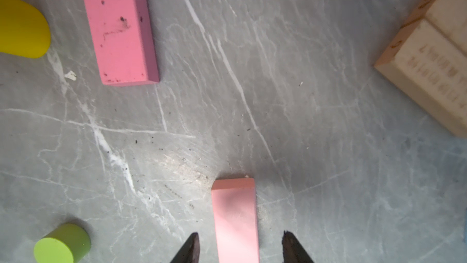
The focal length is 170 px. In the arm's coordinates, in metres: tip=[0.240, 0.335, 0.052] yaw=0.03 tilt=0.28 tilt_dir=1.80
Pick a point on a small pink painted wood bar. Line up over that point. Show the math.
Small pink painted wood bar: at (235, 225)
Spot straight below the gripper: (241, 216)
Gap right in the image: about -0.004 m
Gap up in the image: about -0.007 m
Image right, in the arm's axes = (cos(yaw), sin(yaw)) = (cos(0.03), sin(0.03)) = (1.000, 0.030)
Image up, in the arm's axes = (-sin(yaw), cos(yaw)) = (-0.030, 1.000)
Move = gap right * image right + gap up * image up = -0.004 * (1.000, 0.030) + (-0.007) * (-0.030, 1.000) = (-0.004, -0.007) m
Target = tip + move = (0.240, 0.335) + (-0.004, -0.007) = (0.236, 0.328) m
Length of the move = sqrt((-0.004)^2 + (-0.007)^2) = 0.008 m
Lined up before the move (within 0.02 m)? 0.008 < 0.02, so yes
